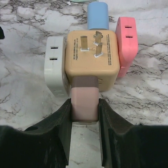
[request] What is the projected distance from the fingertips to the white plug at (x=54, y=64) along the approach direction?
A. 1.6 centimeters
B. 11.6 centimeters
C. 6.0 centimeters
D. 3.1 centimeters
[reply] A
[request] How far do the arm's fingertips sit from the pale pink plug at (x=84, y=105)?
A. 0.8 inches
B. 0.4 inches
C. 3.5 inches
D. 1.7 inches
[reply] A
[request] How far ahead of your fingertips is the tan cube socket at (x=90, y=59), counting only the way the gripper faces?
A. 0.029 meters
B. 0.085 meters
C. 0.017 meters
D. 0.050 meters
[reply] A
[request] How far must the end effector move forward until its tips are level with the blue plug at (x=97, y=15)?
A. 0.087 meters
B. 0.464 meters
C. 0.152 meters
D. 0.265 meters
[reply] A
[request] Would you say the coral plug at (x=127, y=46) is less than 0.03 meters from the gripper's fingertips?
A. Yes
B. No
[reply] B
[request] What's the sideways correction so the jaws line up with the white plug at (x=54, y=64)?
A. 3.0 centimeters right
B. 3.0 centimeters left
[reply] B
